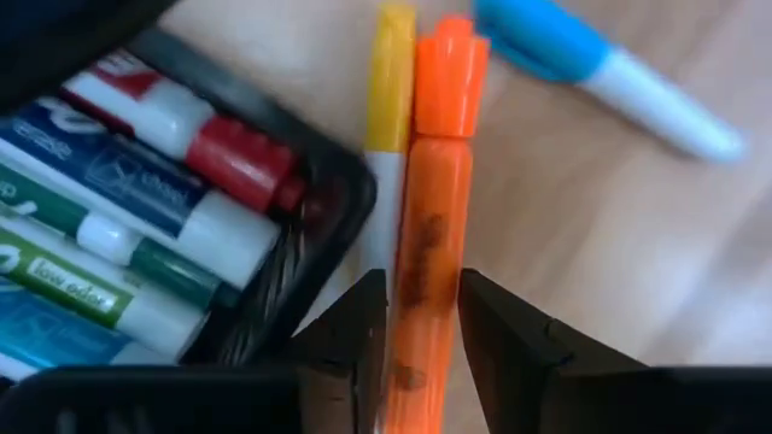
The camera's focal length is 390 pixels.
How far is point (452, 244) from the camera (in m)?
0.101
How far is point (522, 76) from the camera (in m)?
0.112
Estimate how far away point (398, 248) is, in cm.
10.5
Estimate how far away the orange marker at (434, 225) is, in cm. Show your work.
True size ≈ 1.7 cm
Opposite edges: (401, 223), (465, 228)
Size in pixels = √((465 - 401)² + (228 - 223)²) = 64 px
Distance = focal length × true size / size in pixels = 390 × 1.7 / 64 = 10.4 cm
